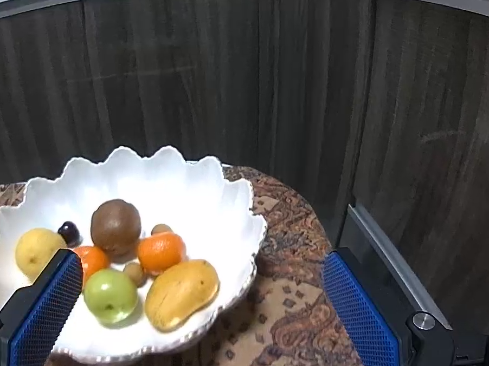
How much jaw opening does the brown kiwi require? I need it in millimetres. About 53 mm.
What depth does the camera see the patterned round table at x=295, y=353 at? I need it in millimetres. About 234 mm.
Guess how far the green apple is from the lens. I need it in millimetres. About 254 mm.
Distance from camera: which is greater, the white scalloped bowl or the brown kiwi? The white scalloped bowl.
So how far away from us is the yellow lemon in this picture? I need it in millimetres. About 279 mm.
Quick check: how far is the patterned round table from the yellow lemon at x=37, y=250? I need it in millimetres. About 247 mm.
